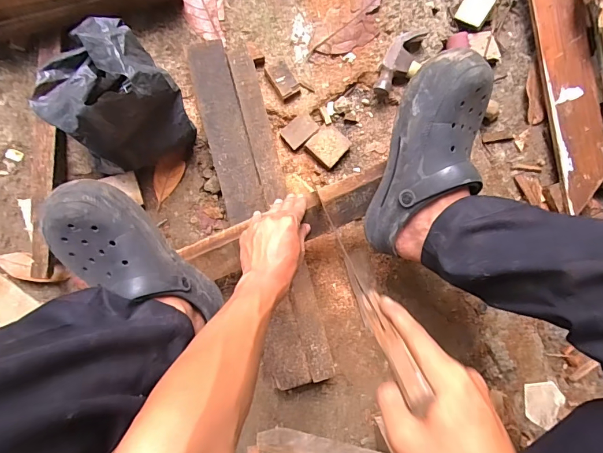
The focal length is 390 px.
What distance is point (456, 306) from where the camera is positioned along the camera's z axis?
0.70m

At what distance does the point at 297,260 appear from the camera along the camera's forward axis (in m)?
0.48

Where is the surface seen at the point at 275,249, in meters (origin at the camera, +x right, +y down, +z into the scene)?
(-0.032, 0.028, 0.473)

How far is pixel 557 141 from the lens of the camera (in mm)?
692

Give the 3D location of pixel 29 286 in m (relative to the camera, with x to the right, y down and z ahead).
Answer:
(-0.430, 0.095, 0.617)

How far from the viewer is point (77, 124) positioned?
494mm

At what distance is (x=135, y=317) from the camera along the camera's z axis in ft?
1.52

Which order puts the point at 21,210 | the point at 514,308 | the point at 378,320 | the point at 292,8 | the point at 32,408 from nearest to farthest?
1. the point at 32,408
2. the point at 378,320
3. the point at 514,308
4. the point at 21,210
5. the point at 292,8

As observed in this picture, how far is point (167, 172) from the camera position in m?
0.65

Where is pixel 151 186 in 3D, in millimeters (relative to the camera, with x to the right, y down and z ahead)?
(-249, -66, 646)

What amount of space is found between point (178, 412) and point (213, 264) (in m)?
0.33

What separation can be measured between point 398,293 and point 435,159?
0.30 metres

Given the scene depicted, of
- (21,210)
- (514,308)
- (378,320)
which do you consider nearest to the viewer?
(378,320)

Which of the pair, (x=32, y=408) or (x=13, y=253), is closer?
(x=32, y=408)

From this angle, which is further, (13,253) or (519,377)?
(519,377)

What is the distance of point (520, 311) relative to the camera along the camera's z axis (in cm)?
41.6

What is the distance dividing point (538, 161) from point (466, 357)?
38.1 cm

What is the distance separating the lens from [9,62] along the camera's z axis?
620mm

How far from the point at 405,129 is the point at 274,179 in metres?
0.22

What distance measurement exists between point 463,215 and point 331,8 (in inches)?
17.60

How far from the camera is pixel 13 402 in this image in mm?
253

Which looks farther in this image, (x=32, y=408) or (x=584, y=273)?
(x=584, y=273)

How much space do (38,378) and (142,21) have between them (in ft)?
1.88
